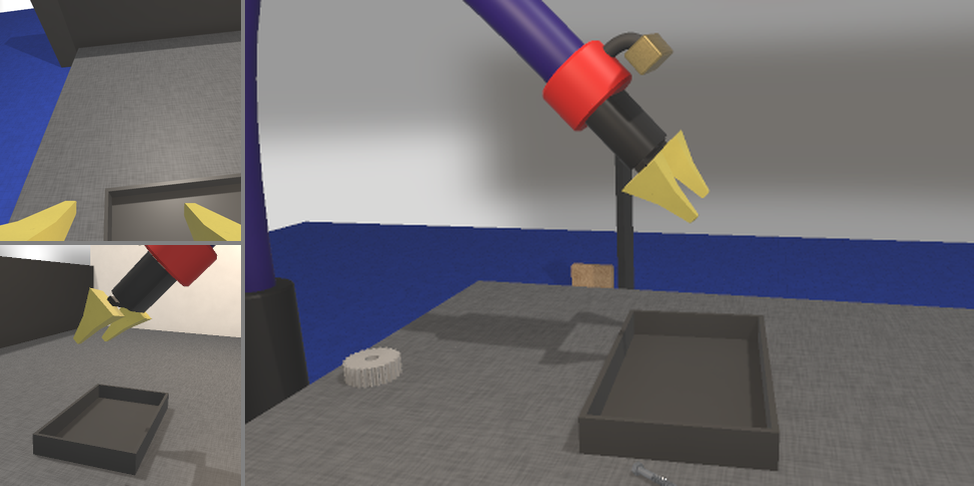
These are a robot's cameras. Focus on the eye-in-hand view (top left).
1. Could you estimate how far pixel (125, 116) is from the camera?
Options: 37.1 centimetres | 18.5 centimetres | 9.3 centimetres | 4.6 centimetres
37.1 centimetres
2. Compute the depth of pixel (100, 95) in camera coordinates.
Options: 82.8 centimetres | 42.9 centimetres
42.9 centimetres
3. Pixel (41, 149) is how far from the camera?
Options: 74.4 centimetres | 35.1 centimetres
35.1 centimetres
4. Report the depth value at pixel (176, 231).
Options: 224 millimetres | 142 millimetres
224 millimetres
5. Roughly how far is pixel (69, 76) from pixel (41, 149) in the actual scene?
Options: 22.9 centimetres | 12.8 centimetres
22.9 centimetres
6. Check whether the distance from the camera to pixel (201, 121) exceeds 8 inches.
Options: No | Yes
Yes
